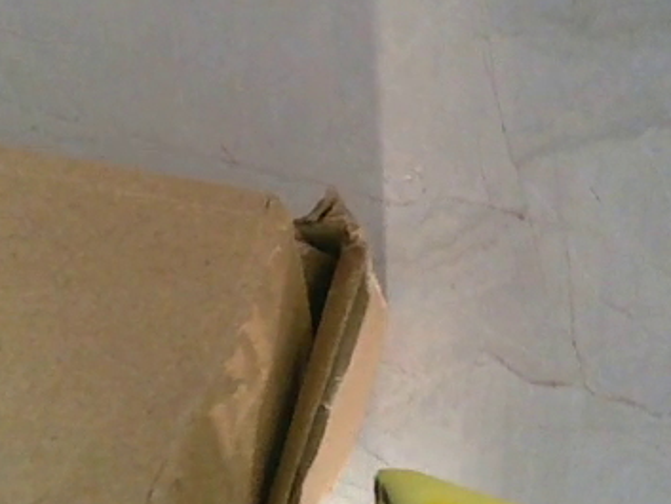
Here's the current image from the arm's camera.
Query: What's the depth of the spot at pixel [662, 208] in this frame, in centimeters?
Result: 23.6 centimeters
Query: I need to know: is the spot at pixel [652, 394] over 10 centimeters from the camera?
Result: yep
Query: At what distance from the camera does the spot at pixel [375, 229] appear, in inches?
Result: 9.8 inches
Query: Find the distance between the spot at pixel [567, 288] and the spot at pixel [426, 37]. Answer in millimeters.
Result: 92 millimeters
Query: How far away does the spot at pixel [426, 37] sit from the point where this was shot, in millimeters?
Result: 243 millimeters
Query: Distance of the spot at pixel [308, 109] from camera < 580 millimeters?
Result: yep
